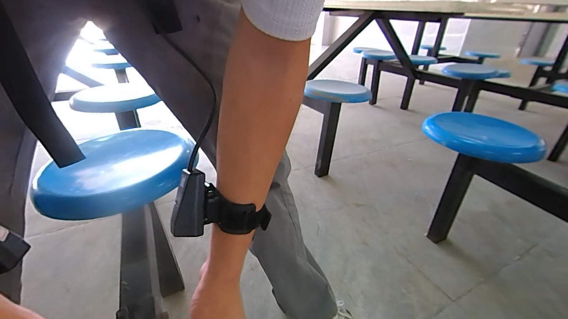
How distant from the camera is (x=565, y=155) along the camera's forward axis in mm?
1655

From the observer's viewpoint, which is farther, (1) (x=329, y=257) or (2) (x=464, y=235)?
(2) (x=464, y=235)

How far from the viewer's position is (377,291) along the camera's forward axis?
2.564ft

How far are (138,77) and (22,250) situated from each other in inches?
57.64

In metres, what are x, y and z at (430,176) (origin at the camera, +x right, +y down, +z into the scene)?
(0.746, 0.087, 1.367)

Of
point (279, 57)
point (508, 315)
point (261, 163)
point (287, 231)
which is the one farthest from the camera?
point (508, 315)

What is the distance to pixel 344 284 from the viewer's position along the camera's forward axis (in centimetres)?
80.3

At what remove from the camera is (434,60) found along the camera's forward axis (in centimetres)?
219.1

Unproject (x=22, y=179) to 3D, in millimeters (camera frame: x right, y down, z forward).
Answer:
(-399, 30, 410)

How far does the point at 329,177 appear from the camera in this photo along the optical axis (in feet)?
4.296

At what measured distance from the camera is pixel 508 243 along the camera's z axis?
1.056m

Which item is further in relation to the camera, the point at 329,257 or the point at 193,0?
the point at 329,257

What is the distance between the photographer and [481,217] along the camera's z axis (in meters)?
1.199

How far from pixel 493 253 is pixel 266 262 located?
894 millimetres

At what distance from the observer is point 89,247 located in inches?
34.43

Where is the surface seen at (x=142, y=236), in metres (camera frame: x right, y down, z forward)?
(-0.240, 0.131, 0.453)

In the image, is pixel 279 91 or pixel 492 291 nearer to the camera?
pixel 279 91

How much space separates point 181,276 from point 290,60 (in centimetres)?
74.0

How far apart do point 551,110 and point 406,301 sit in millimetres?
2271

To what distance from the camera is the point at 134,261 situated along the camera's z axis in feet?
1.321

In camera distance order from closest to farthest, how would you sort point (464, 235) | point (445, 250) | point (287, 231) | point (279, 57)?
point (279, 57)
point (287, 231)
point (445, 250)
point (464, 235)

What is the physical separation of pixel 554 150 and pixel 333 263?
73.75 inches

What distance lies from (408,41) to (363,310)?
246.9cm
